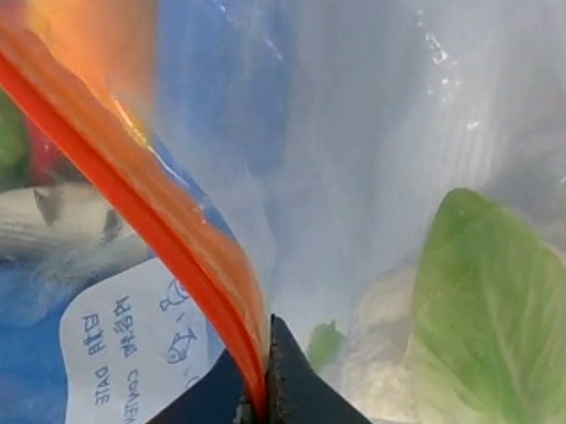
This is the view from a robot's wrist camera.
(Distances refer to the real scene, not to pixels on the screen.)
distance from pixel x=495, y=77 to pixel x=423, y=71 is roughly 3.3 centimetres
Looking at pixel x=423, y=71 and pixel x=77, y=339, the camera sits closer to pixel x=77, y=339.
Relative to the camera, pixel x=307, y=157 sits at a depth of 35.0 centimetres.
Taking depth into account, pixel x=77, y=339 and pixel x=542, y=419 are 21.5 centimetres apart.
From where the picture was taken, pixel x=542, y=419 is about 31.8 centimetres away.
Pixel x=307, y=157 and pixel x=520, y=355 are 14.0 centimetres apart.
